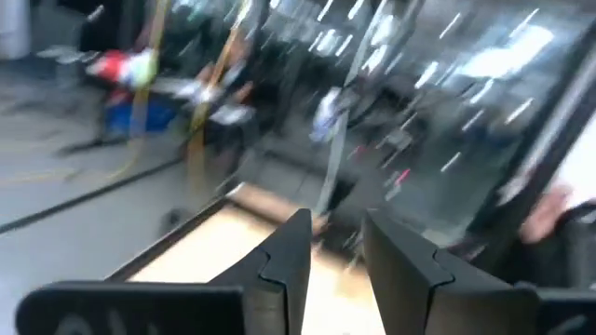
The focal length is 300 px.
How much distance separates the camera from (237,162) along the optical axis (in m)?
2.707

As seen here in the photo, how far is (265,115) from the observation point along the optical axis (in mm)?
2586

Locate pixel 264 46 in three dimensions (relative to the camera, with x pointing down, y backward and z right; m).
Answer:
(-1.152, -2.805, -0.340)

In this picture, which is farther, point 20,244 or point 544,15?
point 544,15

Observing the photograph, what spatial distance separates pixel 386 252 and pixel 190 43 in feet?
11.898

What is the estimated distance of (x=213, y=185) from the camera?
2.885 m

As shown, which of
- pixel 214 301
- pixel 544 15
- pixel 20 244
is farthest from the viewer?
pixel 544 15

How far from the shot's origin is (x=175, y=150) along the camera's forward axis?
131.01 inches

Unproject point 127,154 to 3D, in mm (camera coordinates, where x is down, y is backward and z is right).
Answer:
(-157, -2880, -1667)

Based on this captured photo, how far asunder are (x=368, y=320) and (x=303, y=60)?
2410 mm

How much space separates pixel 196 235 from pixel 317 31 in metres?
2.394

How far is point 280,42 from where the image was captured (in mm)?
2767

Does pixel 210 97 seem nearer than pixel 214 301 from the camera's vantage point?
No

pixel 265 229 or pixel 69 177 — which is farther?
pixel 69 177

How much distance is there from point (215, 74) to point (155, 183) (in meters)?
1.164

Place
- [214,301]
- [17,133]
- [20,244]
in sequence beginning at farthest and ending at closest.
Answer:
[17,133], [20,244], [214,301]

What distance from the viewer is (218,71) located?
9.471ft

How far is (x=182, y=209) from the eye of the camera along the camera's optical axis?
2.374m

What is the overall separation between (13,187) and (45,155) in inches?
20.63

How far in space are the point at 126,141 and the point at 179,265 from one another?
2.935 m

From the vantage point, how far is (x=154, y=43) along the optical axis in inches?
127.20

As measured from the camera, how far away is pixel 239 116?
7.349 ft

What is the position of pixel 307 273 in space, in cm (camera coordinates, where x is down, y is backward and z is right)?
(3.1, -9.2, 0.2)
